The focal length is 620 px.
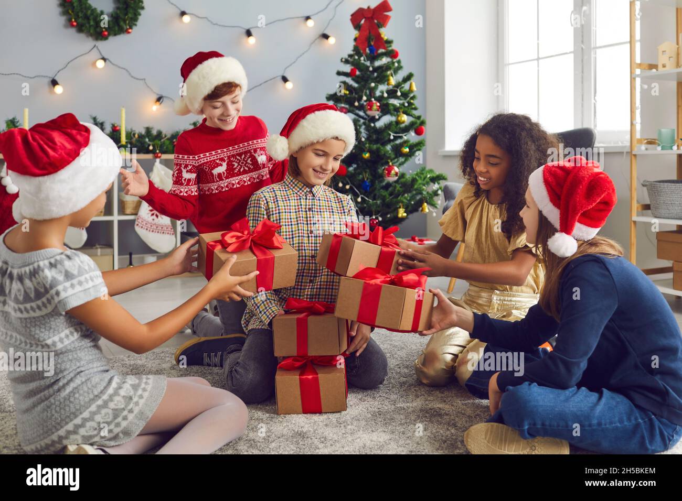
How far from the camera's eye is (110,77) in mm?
4395

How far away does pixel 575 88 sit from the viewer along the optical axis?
4.14m

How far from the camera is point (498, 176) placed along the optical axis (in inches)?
79.0

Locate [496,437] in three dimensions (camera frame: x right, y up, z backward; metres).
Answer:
(0.37, -0.44, -1.48)

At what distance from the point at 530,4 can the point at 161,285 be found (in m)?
3.33

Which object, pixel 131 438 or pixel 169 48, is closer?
pixel 131 438

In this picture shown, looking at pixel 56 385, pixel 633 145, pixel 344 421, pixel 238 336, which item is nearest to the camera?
pixel 56 385

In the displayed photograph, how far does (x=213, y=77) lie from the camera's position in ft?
7.27

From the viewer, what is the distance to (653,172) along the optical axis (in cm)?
370

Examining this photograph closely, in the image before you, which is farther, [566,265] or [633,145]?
[633,145]

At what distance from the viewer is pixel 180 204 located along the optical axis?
220 cm

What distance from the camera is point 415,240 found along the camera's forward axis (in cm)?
286

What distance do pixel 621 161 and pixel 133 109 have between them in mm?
3276

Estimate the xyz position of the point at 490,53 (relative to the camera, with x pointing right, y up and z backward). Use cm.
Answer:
(122, 161, -508)

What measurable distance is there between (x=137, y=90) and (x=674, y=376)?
4.03 metres

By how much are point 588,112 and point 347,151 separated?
8.46ft

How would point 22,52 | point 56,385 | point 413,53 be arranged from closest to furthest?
point 56,385, point 22,52, point 413,53

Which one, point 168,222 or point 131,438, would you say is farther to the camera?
point 168,222

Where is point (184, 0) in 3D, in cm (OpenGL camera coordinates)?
(-114, 182, -453)

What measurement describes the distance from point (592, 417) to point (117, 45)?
4.10 meters

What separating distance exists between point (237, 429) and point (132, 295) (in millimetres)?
2367

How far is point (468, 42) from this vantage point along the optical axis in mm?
5020

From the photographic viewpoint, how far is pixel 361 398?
6.27 ft
